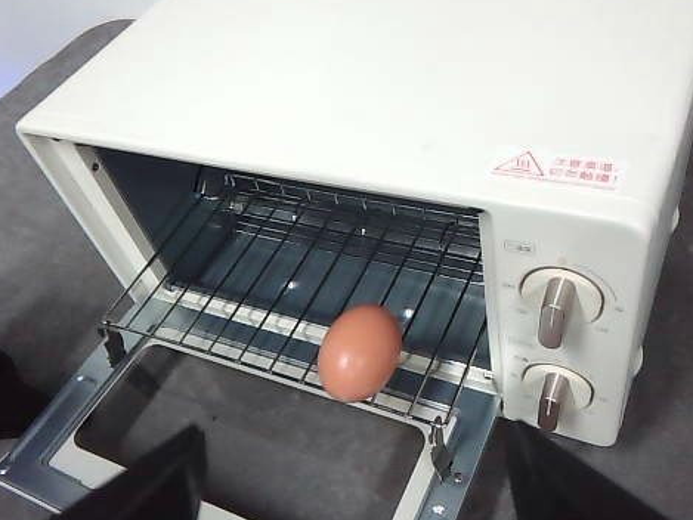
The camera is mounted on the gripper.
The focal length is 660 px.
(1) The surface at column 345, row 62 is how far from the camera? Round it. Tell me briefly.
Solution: That's 15 inches.
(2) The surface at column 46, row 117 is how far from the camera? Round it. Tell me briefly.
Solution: That's 16 inches.
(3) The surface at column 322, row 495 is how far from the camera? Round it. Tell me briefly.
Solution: That's 17 inches.
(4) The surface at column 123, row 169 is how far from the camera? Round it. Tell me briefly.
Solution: That's 17 inches.
